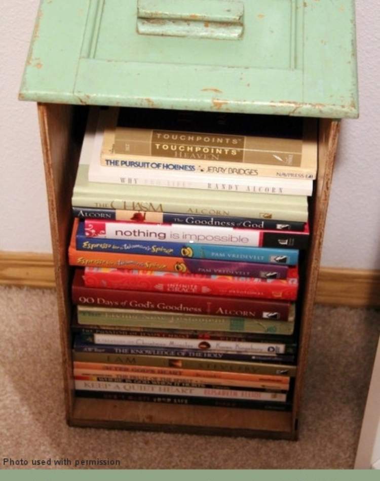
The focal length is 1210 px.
Can you tell how far the book spine at [191, 207] is from the camera?
Answer:
110.9 cm
Can you tell how far the dark blue hardcover book at [190, 250] is from the camera?
Answer:
114.5 cm
Can you tell how far the stack of books is from the camera?
Answer:
115.0 cm
Can you tell how far the point at [29, 199] is from the camera?
Answer:
137.3 cm
